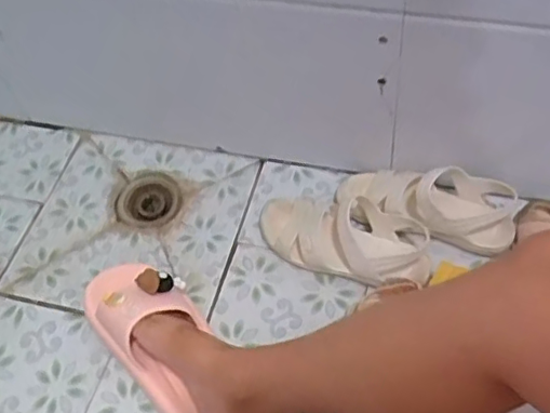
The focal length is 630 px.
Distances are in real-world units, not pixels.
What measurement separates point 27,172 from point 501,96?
738 mm

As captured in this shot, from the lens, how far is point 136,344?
0.746 metres

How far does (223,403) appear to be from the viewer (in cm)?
67.1

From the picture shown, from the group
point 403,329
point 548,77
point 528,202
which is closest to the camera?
point 403,329

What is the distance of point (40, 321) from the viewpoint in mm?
860

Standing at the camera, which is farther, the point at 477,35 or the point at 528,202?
the point at 528,202

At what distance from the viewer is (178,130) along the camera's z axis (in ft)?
3.395

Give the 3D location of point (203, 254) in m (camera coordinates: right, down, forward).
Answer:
(-0.102, 0.069, 0.904)

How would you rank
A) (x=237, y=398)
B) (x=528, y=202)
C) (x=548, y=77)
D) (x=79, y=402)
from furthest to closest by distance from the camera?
(x=528, y=202)
(x=79, y=402)
(x=548, y=77)
(x=237, y=398)

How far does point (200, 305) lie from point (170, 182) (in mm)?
236

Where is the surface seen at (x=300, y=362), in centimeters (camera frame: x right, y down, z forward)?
(2.5, 14.8, 59.1)

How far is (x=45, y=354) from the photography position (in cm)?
83.4

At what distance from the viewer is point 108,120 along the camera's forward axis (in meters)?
1.053

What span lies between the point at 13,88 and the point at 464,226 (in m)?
0.737

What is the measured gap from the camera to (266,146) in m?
1.000

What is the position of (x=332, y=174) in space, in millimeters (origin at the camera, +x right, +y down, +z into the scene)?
(90, -50, 975)

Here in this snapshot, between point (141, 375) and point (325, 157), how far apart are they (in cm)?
42.4

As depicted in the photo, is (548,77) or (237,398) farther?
(548,77)

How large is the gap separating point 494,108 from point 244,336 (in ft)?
1.427

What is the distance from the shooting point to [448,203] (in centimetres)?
90.1

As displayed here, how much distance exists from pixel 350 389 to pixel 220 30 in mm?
515

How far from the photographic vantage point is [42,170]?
40.65 inches

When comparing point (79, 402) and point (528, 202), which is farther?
point (528, 202)
